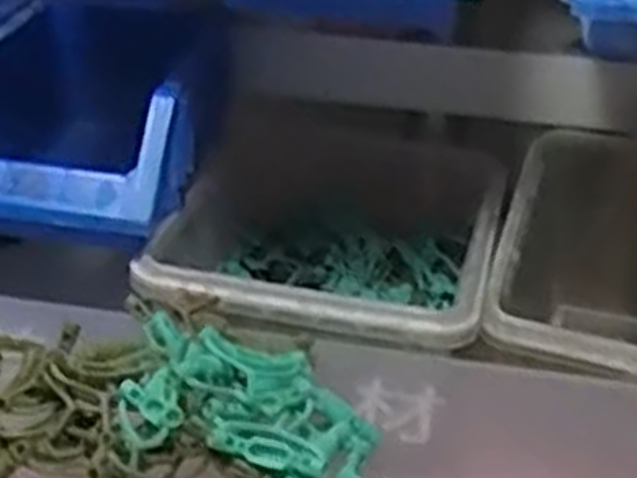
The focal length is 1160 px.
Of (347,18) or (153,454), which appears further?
(347,18)

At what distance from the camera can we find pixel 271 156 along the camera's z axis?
67.6cm

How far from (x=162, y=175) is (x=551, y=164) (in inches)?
8.68

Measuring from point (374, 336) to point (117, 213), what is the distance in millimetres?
130

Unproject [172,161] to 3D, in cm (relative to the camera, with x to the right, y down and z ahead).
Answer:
(-7.1, -3.8, 56.2)

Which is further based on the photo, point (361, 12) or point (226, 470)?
point (361, 12)

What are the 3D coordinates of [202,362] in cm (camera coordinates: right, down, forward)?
(-4.4, 4.7, 44.0)

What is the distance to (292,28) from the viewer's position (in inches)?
25.31

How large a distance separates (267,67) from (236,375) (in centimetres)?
25.0

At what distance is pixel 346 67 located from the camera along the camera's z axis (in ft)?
2.169

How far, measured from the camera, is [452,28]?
652 mm

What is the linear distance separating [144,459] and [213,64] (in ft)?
0.911

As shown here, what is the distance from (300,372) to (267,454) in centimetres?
4.6

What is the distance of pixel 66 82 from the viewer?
67.6 cm

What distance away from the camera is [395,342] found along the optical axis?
19.95 inches

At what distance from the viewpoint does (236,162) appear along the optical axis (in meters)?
0.671

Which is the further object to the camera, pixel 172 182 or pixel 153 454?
pixel 172 182

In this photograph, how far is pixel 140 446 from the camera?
429 millimetres

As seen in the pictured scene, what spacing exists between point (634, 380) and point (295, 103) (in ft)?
0.842

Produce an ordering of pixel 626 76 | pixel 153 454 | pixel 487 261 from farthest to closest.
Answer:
pixel 626 76, pixel 487 261, pixel 153 454

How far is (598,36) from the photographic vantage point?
498mm

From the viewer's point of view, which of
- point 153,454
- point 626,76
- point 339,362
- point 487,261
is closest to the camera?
point 153,454

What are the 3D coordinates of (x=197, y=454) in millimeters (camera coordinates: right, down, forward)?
(-46, 81, 438)
